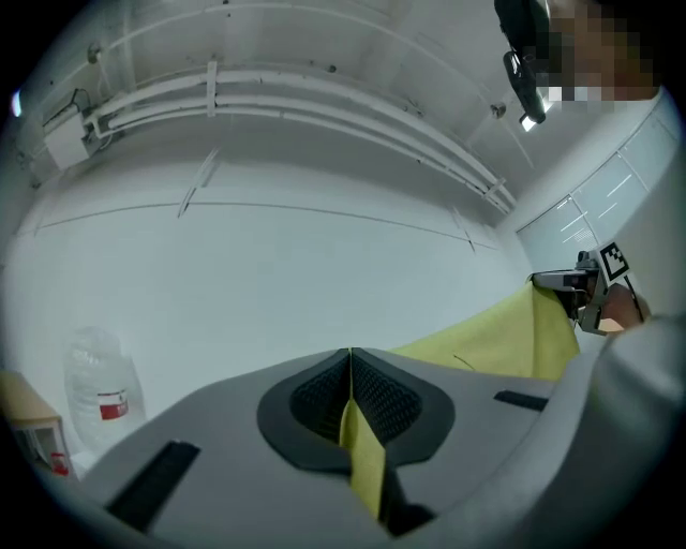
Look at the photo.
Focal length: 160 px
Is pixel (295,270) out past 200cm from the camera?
No
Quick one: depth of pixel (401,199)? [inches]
53.1in
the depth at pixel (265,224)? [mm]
790mm
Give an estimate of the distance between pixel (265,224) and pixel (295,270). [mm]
313mm
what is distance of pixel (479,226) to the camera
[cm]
184.4cm
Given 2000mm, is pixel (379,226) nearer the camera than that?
Yes
